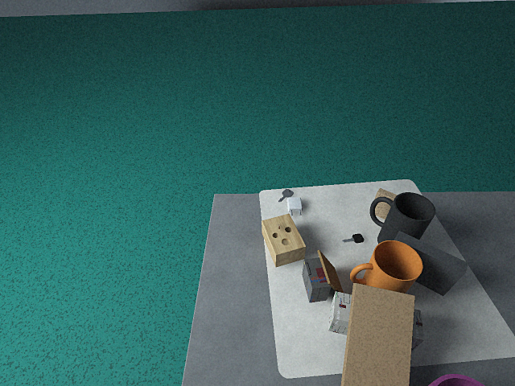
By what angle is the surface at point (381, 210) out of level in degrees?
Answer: approximately 90°
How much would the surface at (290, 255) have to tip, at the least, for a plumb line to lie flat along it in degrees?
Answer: approximately 1°
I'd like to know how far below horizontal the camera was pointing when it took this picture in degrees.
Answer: approximately 46°
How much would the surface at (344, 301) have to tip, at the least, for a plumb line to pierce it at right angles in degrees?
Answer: approximately 0°
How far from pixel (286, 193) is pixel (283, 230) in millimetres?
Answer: approximately 147 millimeters
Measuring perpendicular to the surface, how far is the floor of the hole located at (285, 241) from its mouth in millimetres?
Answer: approximately 5 millimeters
